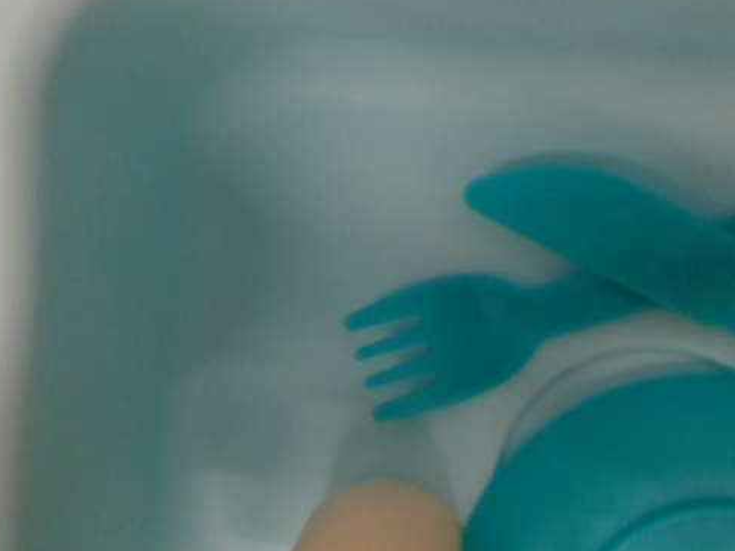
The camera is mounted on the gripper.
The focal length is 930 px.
[INFO] nearer the camera, pixel (x=470, y=14) or pixel (x=166, y=370): pixel (x=470, y=14)
[INFO] pixel (x=299, y=114) range from camera: 18cm
[INFO] distance from camera to pixel (x=273, y=324): 18cm
[INFO] distance from pixel (x=493, y=353) to pixel (x=166, y=370): 6cm
[INFO] depth at pixel (x=493, y=353): 18cm
[INFO] camera range to pixel (x=337, y=124): 18cm
